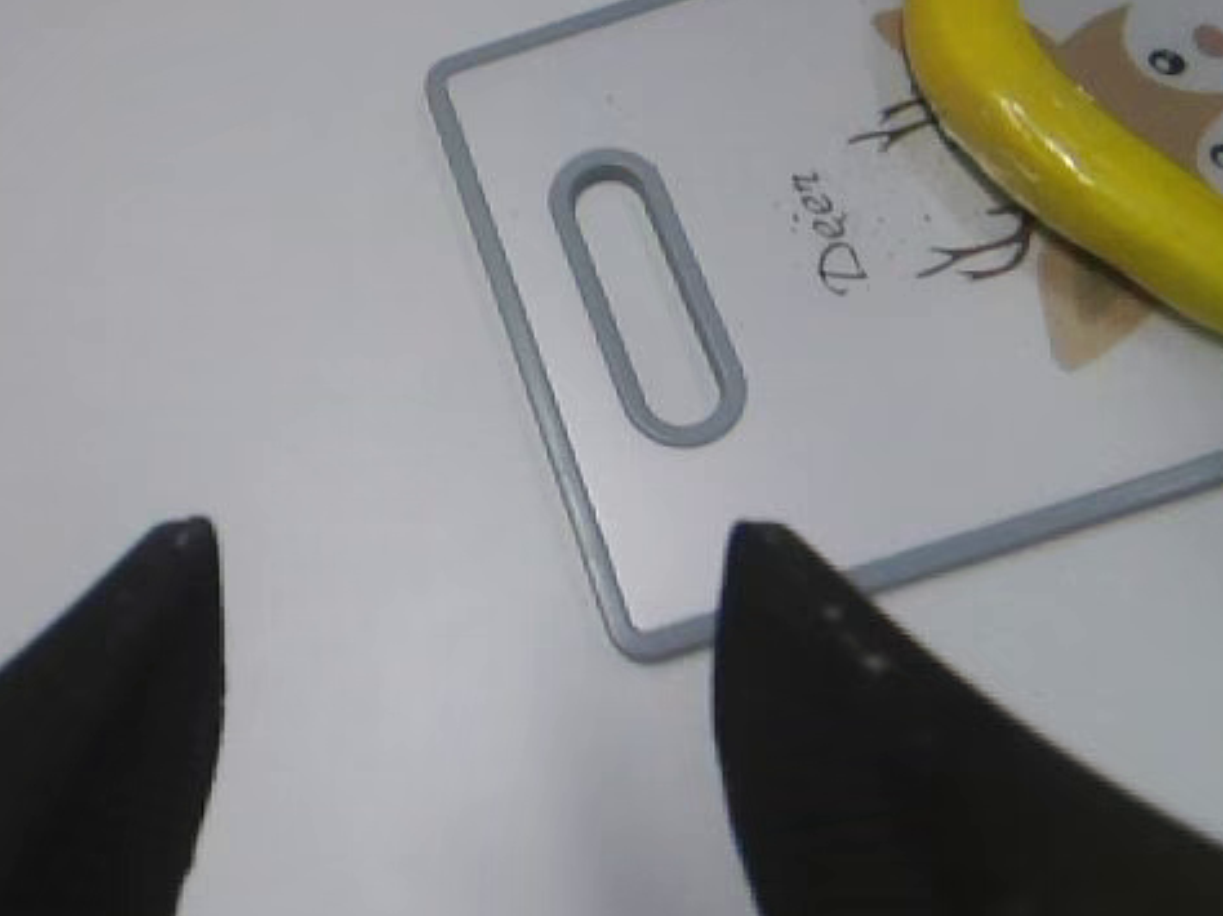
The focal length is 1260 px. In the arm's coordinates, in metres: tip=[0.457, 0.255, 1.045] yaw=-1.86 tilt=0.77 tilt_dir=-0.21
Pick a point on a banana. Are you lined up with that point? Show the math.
Banana: at (1051, 148)
Where the gripper would land, going straight down: (520, 763)
Gap right in the picture ≈ 0.164 m
Gap up in the picture ≈ 0.173 m
Picture right, in the arm's axes = (cos(yaw), sin(yaw)) = (cos(-1.86), sin(-1.86)) = (-0.285, -0.958)
Picture up, in the arm's axes = (-sin(yaw), cos(yaw)) = (0.958, -0.285)
Move = gap right × picture right + gap up × picture up = 0.164 × (-0.285, -0.958) + 0.173 × (0.958, -0.285) = (0.119, -0.206) m
Target = tip + move = (0.457, 0.255) + (0.119, -0.206) = (0.576, 0.049) m
Length of the move = √(0.119² + (-0.206)²) = 0.238 m
Lined up (within 0.02 m)? 0.238 ≥ 0.02, so no
